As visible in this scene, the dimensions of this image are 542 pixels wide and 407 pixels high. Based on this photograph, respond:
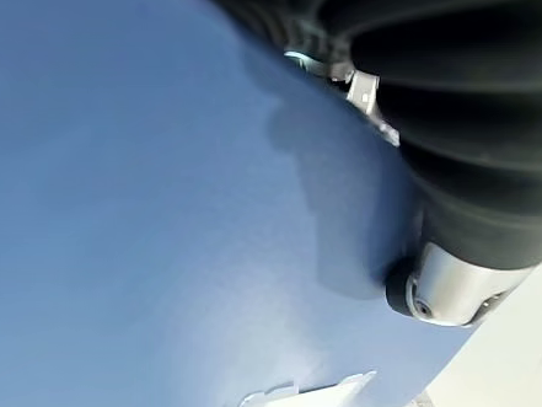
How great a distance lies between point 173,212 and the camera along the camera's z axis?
7.4 centimetres

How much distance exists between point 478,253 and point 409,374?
0.387ft

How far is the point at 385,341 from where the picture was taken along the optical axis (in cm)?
14.0

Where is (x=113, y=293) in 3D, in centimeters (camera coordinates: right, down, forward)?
(-3.1, 1.8, 7.6)

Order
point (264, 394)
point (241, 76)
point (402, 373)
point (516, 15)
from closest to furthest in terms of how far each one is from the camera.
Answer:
point (516, 15) < point (241, 76) < point (264, 394) < point (402, 373)

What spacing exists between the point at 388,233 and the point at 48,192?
77 millimetres

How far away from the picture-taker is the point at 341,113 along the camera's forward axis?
0.08 m

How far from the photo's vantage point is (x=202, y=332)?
0.09 meters

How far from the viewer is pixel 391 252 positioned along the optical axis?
0.11 m

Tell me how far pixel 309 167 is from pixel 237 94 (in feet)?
0.07

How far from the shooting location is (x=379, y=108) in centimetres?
7.0

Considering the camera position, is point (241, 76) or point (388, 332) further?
point (388, 332)

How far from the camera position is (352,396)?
0.511 feet

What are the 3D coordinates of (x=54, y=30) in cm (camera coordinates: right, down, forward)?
(-2.9, -2.3, 5.7)

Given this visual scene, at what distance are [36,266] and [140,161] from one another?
25 mm

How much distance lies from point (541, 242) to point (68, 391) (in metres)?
0.10

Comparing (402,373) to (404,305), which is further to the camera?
(402,373)

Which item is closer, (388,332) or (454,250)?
(454,250)

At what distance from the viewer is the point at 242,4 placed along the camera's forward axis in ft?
0.23

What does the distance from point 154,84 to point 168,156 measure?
1.2 centimetres

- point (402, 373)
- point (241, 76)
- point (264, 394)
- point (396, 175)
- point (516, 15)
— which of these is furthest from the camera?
point (402, 373)

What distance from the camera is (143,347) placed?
0.285ft

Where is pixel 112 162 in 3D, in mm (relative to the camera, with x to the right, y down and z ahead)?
(-26, -6, 66)
